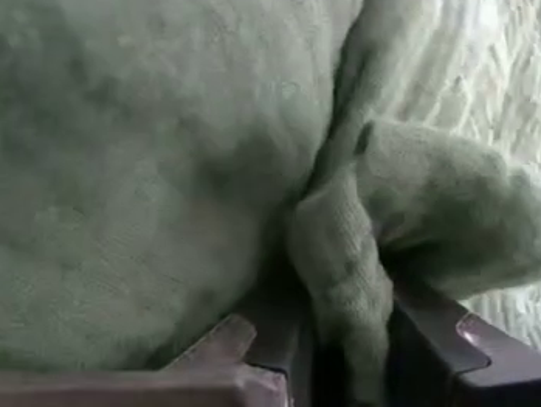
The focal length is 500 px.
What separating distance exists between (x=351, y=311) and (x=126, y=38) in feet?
0.17

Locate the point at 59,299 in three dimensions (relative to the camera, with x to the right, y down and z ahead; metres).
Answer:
(-0.030, 0.014, 0.073)

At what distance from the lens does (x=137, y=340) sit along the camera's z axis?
0.255 feet

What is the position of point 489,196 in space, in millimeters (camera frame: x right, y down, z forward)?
(39, -1, 87)

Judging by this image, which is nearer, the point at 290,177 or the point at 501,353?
the point at 501,353

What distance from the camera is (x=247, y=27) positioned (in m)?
0.09

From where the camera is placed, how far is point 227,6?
83 millimetres

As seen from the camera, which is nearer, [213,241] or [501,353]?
[501,353]

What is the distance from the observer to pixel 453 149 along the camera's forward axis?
87 millimetres

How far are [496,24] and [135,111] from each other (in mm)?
116

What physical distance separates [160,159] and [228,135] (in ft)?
0.04

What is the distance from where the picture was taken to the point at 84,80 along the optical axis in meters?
0.07

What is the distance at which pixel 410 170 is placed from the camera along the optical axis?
0.08 m

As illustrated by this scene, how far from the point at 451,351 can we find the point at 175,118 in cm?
5.2

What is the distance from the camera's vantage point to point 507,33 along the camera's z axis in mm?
146

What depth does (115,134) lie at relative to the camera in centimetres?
7.5

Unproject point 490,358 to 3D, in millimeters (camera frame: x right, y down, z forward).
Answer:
(27, 19, 61)

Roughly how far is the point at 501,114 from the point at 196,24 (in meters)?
0.10

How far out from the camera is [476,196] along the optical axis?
0.09 meters
